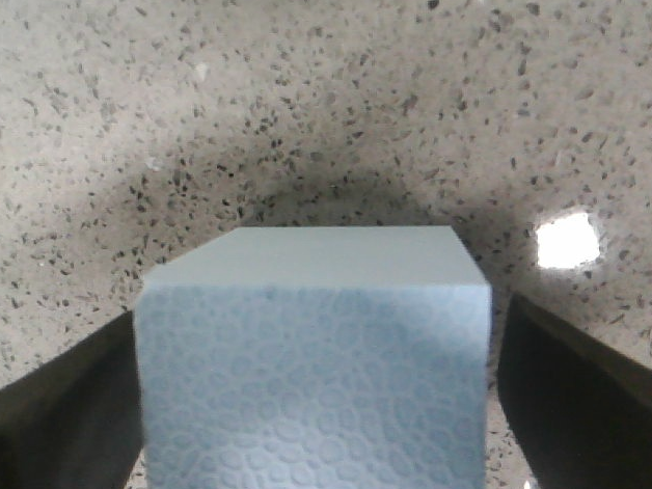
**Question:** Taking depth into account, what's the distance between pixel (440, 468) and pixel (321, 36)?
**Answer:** ~104 millimetres

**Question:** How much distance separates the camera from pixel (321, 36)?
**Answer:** ~132 millimetres

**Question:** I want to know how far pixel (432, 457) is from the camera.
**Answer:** ~84 millimetres

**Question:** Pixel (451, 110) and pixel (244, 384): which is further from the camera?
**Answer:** Pixel (451, 110)

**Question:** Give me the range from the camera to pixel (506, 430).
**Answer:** ~145 millimetres

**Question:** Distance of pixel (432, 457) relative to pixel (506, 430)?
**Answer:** ~71 millimetres

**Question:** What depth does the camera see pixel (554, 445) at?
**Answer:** ~89 millimetres

